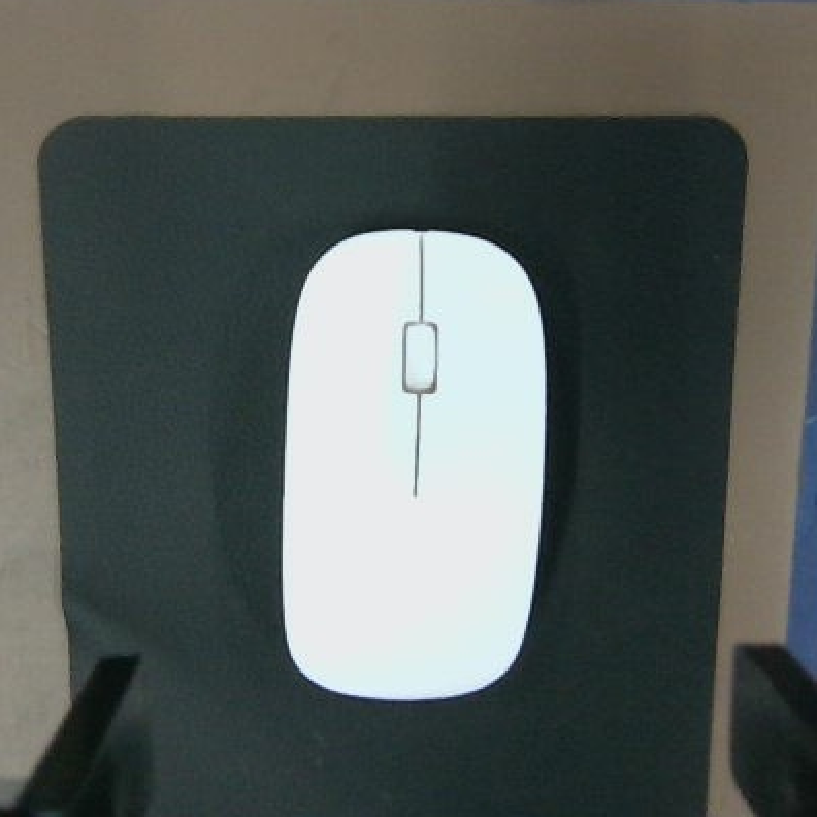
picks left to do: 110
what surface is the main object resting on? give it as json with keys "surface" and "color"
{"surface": "mat", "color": "dark greenish black"}
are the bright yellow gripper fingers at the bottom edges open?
the gripper fingers are actually black, not yellow, and they're spread apart.
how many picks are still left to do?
there are 110 picks left to do.
Straight-line distance, gripper fingertips to the white mouse at pixel (415,459)? Roughly is fine.
It's 62 millimetres.
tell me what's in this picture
a white computer mouse with a scroll wheel sits on a dark mat, with a black gripper finger at each lower side.
